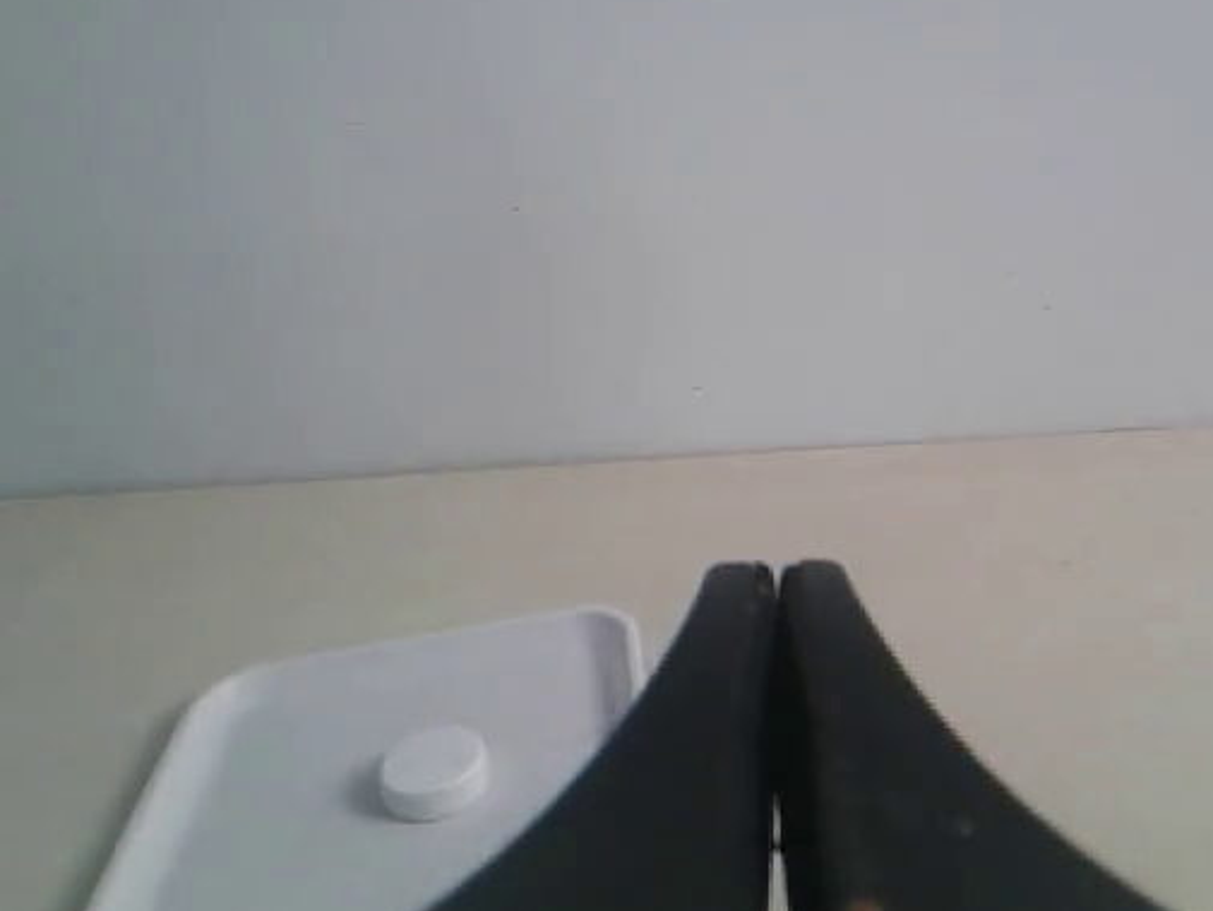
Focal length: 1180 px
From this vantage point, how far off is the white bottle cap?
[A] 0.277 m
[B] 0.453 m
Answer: [B] 0.453 m
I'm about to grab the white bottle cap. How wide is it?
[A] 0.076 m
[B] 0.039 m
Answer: [B] 0.039 m
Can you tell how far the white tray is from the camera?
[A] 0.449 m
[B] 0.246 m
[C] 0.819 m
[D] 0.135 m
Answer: [A] 0.449 m
